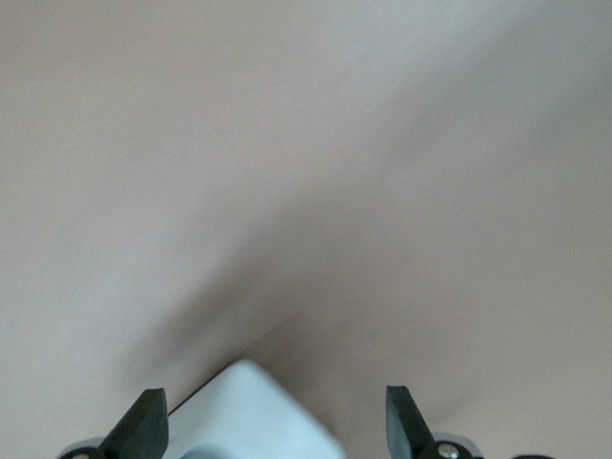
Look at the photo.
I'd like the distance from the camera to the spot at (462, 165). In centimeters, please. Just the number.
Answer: 31.6
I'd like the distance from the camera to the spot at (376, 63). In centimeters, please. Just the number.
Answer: 30.3
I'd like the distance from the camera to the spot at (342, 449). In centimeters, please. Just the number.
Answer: 38.3
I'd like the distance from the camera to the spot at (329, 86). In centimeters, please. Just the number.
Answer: 30.9
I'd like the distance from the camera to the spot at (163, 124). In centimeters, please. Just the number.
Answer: 32.2
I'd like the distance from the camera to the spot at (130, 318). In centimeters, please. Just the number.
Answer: 36.4
